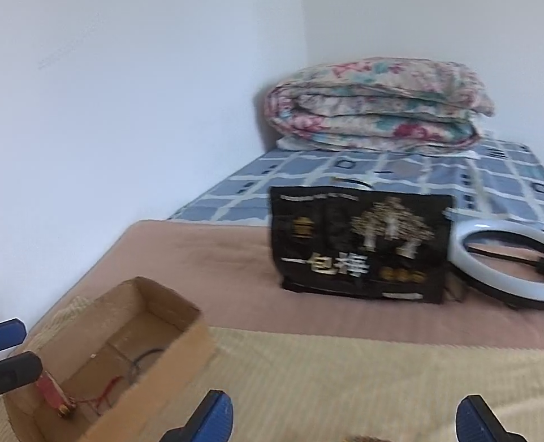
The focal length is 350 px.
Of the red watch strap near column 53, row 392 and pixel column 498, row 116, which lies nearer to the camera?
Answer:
Of the red watch strap near column 53, row 392 and pixel column 498, row 116, the camera is closer to the red watch strap near column 53, row 392.
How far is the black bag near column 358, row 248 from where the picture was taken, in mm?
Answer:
The distance from the camera to the black bag near column 358, row 248 is 425 millimetres.
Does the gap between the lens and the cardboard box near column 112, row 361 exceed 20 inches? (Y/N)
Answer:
N
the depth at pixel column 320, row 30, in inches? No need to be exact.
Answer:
Pixel column 320, row 30 sits 57 inches from the camera.
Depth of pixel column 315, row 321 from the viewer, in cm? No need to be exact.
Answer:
In camera coordinates, pixel column 315, row 321 has a depth of 42 centimetres.
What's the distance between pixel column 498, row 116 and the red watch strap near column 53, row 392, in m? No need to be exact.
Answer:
The vector from pixel column 498, row 116 to the red watch strap near column 53, row 392 has a length of 1.68 metres.
